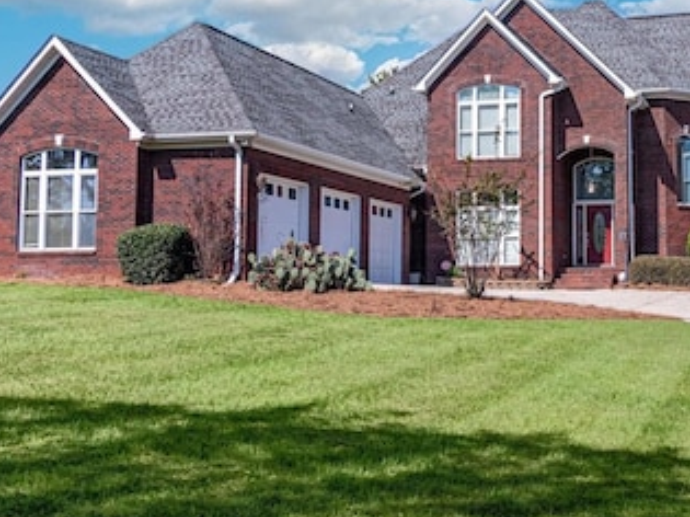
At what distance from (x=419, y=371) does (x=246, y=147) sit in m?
12.2

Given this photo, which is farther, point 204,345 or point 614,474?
point 204,345

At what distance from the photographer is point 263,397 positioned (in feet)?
28.4

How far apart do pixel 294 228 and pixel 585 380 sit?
14.1 meters

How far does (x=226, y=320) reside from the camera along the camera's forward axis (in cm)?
1328

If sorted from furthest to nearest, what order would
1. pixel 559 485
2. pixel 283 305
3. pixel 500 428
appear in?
pixel 283 305
pixel 500 428
pixel 559 485

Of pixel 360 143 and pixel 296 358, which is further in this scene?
pixel 360 143

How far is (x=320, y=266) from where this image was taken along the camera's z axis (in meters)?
18.1

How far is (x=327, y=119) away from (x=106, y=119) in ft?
23.3

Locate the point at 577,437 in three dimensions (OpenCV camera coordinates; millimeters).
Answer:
(1908, 1473, 7651)

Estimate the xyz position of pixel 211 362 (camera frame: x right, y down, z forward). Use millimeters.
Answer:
(-1352, 1067, 10133)

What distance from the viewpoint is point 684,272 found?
82.9ft

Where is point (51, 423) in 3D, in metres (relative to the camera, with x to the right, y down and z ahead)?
(-2.11, 1.20, 7.35)

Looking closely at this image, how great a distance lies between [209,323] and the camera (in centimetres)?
1297

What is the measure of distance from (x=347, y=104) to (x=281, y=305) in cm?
1579

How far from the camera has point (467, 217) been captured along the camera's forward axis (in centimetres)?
1921

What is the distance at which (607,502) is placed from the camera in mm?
5842

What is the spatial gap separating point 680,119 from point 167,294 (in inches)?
706

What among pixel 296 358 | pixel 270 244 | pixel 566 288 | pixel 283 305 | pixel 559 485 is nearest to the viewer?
pixel 559 485

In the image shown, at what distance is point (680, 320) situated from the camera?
53.7ft

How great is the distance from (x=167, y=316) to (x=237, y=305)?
2.23m

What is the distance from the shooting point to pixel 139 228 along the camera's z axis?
21.0 m

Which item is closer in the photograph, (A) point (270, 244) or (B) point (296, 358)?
(B) point (296, 358)
